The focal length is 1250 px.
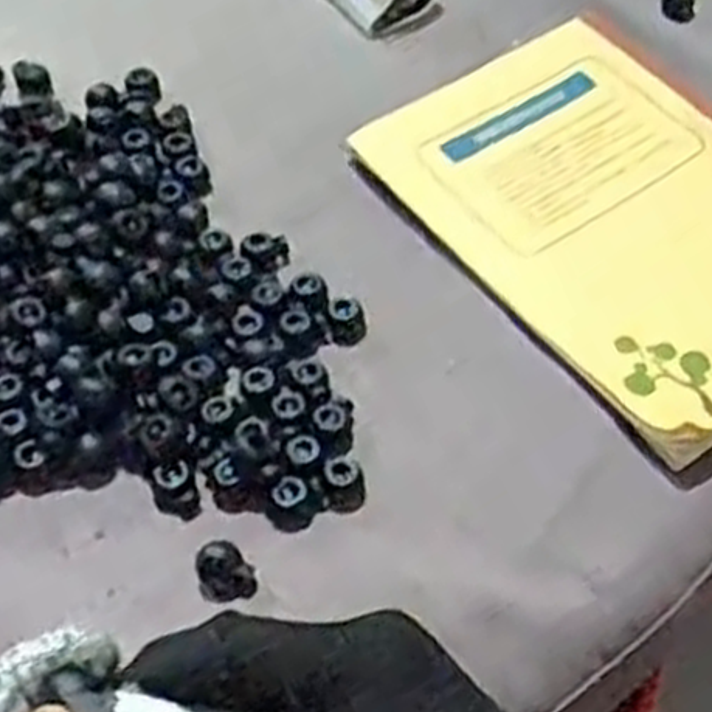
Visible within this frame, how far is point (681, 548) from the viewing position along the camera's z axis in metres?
0.438

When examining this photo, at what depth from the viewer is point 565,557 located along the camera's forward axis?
0.436m

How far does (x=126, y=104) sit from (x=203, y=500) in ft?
0.695

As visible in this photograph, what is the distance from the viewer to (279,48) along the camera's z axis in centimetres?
61.2

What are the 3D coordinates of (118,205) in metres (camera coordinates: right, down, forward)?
(-0.096, -0.061, 0.513)

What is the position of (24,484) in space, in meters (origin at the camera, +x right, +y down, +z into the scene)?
(-0.117, 0.045, 0.450)

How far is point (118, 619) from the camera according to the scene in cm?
42.3

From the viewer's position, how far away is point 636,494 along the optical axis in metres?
0.449

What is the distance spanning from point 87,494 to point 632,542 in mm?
193

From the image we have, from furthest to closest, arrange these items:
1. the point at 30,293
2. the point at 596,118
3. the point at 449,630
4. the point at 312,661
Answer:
the point at 596,118
the point at 30,293
the point at 449,630
the point at 312,661

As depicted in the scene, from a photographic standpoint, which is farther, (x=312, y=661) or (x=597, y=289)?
(x=597, y=289)

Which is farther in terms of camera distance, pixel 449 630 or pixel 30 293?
pixel 30 293

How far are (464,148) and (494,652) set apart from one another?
224 millimetres

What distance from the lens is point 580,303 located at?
49.1cm

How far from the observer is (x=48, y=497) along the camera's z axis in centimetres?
44.9

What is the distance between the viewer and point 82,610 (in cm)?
42.6

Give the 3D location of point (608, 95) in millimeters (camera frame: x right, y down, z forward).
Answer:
(114, -118, 555)

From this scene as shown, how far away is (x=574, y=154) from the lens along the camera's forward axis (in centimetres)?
53.4

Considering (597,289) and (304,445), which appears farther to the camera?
(597,289)

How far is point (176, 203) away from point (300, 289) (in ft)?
0.230

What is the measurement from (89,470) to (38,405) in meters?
0.032

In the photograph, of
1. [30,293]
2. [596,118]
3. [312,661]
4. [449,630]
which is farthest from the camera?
[596,118]

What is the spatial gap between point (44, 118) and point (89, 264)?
3.89 inches
